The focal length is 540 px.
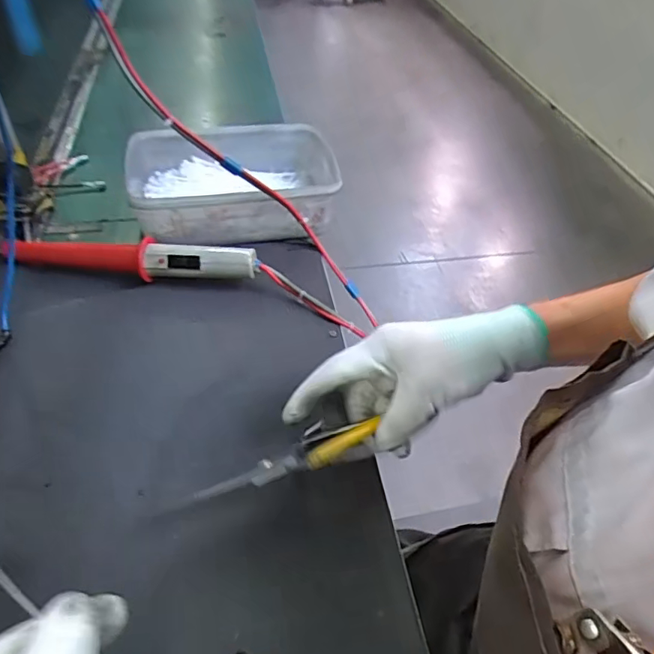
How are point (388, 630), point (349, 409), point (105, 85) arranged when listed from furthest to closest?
point (105, 85) > point (349, 409) > point (388, 630)

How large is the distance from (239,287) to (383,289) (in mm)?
1193

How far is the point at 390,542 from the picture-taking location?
0.359 meters

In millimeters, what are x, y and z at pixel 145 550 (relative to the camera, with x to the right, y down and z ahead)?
(-119, 146, 351)

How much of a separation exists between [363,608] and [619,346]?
223mm

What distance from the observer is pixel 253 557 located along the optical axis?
35.6 centimetres

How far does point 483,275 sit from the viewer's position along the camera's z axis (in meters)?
1.745

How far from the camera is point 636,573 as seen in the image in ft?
0.599

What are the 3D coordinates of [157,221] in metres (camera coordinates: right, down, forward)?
(-0.176, -0.109, 0.557)

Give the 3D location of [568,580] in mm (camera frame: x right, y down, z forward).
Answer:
(90, 94, 199)

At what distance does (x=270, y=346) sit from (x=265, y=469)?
0.147 meters

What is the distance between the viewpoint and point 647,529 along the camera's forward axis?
185 mm

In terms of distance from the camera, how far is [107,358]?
0.464 metres

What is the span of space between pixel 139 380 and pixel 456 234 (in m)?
1.651

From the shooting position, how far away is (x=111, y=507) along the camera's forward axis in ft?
1.221

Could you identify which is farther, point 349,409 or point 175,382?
point 175,382

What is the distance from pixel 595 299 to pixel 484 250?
155.7cm

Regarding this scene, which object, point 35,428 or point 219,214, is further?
point 219,214

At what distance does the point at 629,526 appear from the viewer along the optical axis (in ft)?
0.623

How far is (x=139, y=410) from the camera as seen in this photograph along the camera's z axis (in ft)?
1.421

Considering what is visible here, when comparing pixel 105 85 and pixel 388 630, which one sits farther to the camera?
pixel 105 85

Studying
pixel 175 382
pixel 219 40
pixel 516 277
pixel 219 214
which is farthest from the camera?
pixel 516 277

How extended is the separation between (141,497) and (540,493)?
0.274m
